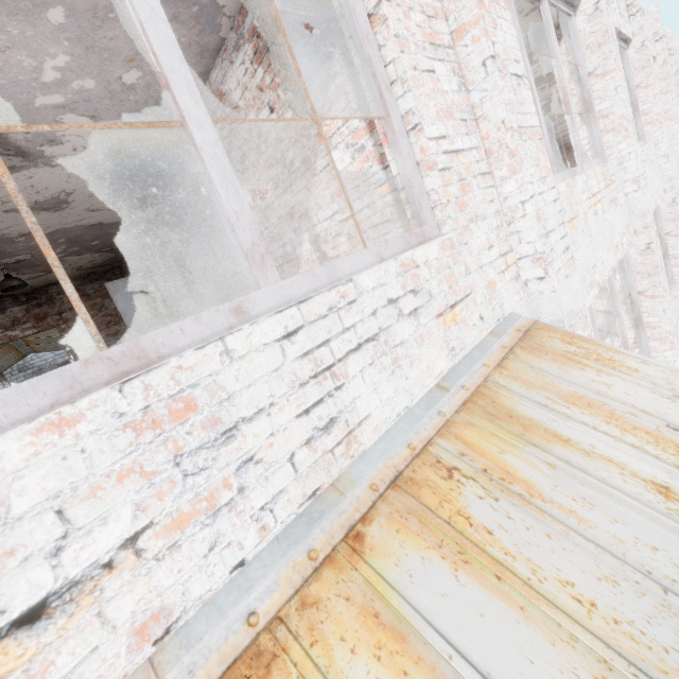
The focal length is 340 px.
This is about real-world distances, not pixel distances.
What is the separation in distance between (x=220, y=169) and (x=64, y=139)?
3897 millimetres

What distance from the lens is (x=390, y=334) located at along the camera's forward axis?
163 cm

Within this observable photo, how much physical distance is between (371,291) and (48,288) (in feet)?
34.9

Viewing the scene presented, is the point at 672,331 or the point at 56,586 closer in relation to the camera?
the point at 56,586

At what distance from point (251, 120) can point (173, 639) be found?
160 inches

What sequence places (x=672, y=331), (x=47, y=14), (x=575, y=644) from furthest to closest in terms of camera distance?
(x=672, y=331) → (x=47, y=14) → (x=575, y=644)

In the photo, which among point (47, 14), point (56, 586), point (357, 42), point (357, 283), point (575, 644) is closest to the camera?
point (56, 586)

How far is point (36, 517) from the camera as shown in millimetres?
800

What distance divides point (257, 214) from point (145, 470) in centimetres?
373

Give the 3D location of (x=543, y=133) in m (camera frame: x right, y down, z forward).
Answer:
(2.19, -2.21, 3.63)

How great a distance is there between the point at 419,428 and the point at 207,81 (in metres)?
4.33

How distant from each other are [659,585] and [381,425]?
1003mm

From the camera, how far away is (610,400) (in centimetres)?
171

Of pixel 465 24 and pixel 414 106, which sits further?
pixel 465 24

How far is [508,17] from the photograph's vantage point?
2.46 m

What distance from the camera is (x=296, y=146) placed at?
10.7 feet

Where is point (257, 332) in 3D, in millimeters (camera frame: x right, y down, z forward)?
(-290, -24, 1197)

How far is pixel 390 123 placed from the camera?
200cm

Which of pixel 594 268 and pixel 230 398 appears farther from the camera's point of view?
pixel 594 268

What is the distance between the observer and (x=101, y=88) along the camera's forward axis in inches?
129

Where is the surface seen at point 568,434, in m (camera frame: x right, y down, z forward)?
(1.03, 0.43, 1.53)

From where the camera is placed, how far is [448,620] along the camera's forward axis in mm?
976

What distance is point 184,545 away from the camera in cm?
99
